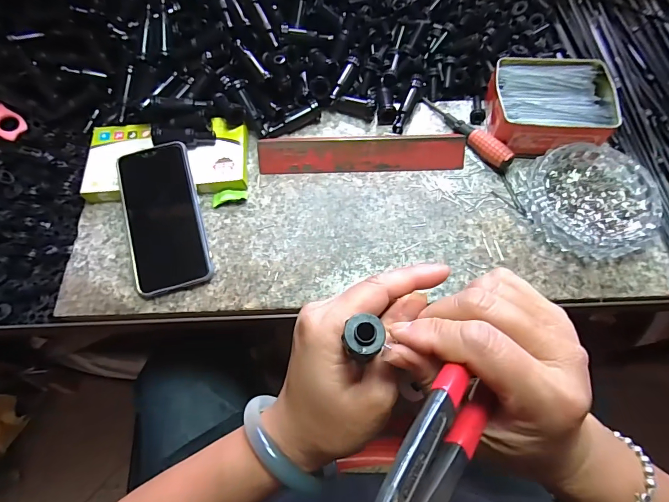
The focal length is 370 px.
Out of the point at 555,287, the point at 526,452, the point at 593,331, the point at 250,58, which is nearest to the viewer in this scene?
the point at 526,452

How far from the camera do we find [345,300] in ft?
0.617

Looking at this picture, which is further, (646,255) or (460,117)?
(460,117)

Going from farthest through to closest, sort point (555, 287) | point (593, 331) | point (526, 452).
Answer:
1. point (593, 331)
2. point (555, 287)
3. point (526, 452)

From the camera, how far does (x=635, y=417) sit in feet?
3.311

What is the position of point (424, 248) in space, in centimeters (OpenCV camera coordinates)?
(9.3, -0.3, 38.3)

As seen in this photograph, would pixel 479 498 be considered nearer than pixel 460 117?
Yes

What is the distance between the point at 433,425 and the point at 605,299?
1.047 ft

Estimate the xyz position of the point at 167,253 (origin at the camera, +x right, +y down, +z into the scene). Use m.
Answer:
(-0.169, 0.003, 0.372)

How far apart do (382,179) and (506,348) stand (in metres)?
0.298

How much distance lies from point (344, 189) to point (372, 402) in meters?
0.278

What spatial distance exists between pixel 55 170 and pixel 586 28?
2.283ft

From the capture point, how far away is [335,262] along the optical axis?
1.243 feet

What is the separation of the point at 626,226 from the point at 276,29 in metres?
0.437

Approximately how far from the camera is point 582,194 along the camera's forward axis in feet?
1.284

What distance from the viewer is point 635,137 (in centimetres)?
41.8

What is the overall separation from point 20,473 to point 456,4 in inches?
58.07

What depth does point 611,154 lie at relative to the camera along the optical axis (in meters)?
0.398

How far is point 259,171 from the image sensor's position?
1.405 ft

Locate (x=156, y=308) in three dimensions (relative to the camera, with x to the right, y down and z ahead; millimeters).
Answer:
(-177, 57, 367)

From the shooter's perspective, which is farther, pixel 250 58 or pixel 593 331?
pixel 593 331

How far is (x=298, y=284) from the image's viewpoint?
0.371m

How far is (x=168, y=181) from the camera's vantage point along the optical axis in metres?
0.389
